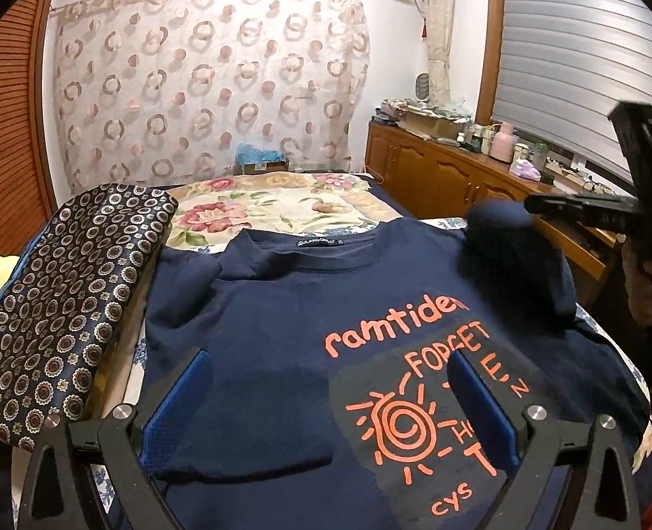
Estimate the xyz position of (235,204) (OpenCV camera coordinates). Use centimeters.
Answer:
(-35.7, -23.9, 109.3)

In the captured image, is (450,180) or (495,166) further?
(450,180)

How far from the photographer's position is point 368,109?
200.4 cm

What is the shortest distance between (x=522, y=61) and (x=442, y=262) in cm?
184.9

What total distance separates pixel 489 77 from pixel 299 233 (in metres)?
1.691

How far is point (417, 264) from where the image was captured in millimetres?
332

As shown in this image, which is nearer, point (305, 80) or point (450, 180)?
point (450, 180)

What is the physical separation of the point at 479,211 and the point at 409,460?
0.283m

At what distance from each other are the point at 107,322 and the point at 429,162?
5.723 ft

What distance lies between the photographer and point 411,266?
32.7 cm

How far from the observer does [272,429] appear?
159mm

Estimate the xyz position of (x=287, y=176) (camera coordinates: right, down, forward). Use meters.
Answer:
(-0.182, -0.417, 1.328)

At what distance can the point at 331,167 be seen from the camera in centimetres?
210.1

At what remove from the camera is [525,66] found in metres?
1.145

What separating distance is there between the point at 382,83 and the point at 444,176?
102.7 centimetres

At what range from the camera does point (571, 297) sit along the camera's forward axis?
0.238 meters

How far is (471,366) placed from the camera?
0.090 meters

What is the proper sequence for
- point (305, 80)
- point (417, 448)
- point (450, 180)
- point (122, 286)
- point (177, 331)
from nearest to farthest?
point (417, 448)
point (122, 286)
point (177, 331)
point (450, 180)
point (305, 80)

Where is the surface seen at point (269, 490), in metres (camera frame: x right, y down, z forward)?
(-0.033, 0.129, 0.127)

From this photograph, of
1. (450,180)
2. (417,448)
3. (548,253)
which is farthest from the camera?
(450,180)

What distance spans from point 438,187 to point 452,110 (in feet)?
2.085

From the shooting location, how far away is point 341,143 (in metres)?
2.034
